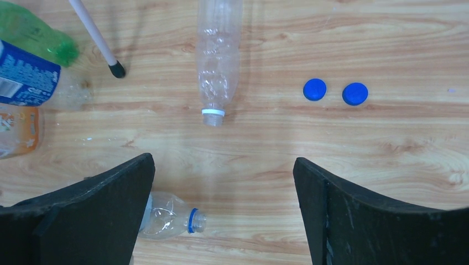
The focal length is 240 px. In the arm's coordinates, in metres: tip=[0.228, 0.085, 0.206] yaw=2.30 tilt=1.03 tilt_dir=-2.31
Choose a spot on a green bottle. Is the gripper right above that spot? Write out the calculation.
Green bottle: at (25, 30)
Where the gripper would land: (252, 162)
Gap right in the picture ~ -0.308 m
Gap up in the picture ~ 0.187 m
Picture right, in the arm's axes = (cos(yaw), sin(yaw)) = (cos(2.30), sin(2.30)) = (-0.666, 0.746)
Picture up, in the arm's axes = (-sin(yaw), cos(yaw)) = (-0.746, -0.666)
Move = gap right * picture right + gap up * picture up = -0.308 * (-0.666, 0.746) + 0.187 * (-0.746, -0.666) = (0.066, -0.354) m
New position = tip + move = (0.228, 0.085) + (0.066, -0.354) = (0.294, -0.269) m
Length of the move = sqrt(0.066**2 + (-0.354)**2) = 0.360 m
Lined up (within 0.02 m)? 0.360 >= 0.02, so no
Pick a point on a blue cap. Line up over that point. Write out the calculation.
Blue cap: at (314, 88)
Where the gripper would land: (252, 162)
Gap right in the picture ~ 0.089 m
Gap up in the picture ~ 0.101 m
Picture right, in the arm's axes = (cos(yaw), sin(yaw)) = (cos(2.30), sin(2.30)) = (-0.666, 0.746)
Picture up, in the arm's axes = (-sin(yaw), cos(yaw)) = (-0.746, -0.666)
Move = gap right * picture right + gap up * picture up = 0.089 * (-0.666, 0.746) + 0.101 * (-0.746, -0.666) = (-0.135, -0.001) m
New position = tip + move = (0.228, 0.085) + (-0.135, -0.001) = (0.093, 0.084) m
Length of the move = sqrt((-0.135)**2 + (-0.001)**2) = 0.135 m
Lined up before the move (within 0.02 m)? 0.135 >= 0.02, so no
